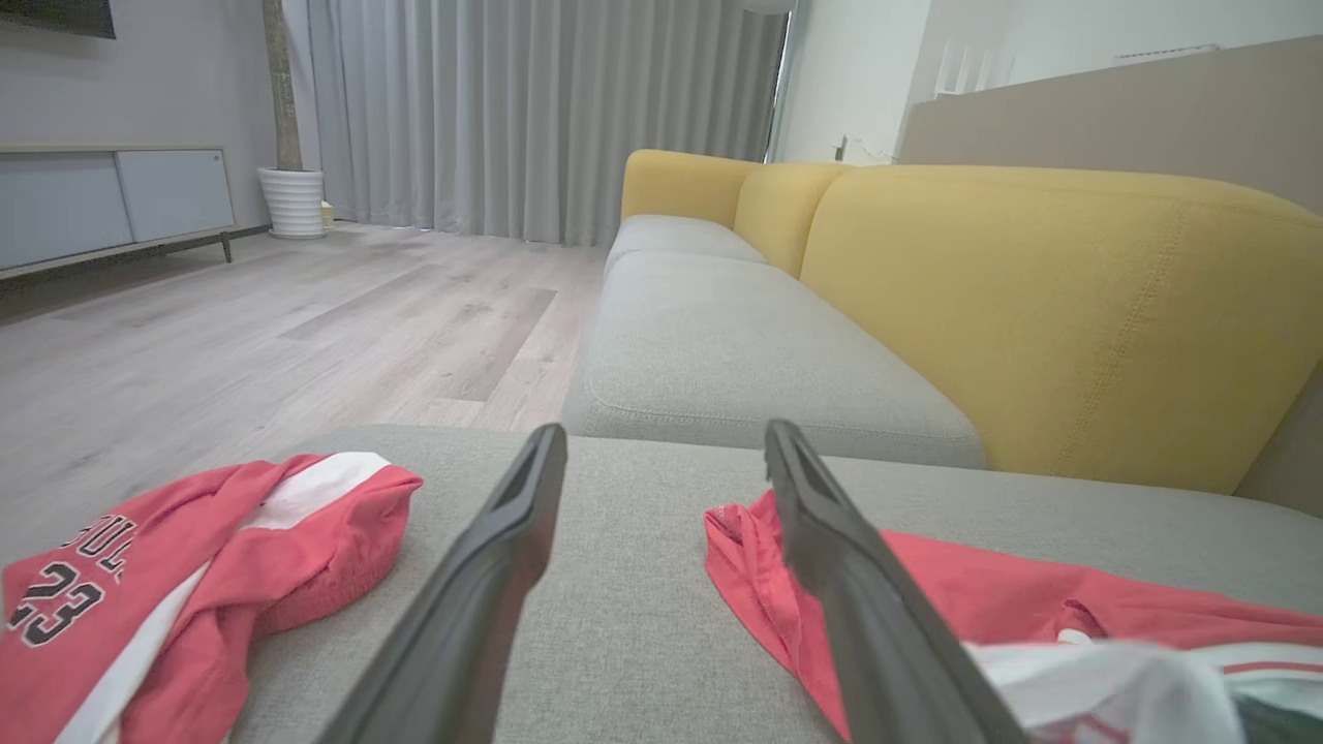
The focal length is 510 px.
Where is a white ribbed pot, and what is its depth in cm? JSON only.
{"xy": [291, 187], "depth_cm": 273.5}
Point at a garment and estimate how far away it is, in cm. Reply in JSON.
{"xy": [241, 551], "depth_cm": 23.3}
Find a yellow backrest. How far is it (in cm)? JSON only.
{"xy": [1096, 298], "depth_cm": 57.5}
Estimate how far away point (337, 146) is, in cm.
336.3
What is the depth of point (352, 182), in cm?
345.5
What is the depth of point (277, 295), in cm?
189.6
